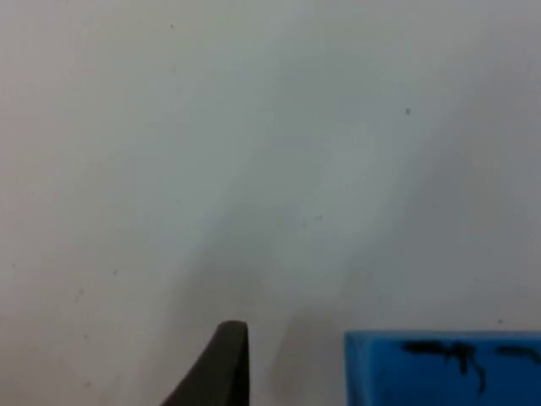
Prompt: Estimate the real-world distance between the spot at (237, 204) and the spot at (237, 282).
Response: Somewhere around 0.9 inches.

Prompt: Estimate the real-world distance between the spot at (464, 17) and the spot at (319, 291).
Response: Somewhere around 3.6 inches.

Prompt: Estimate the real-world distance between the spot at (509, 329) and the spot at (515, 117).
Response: Somewhere around 2.3 inches.

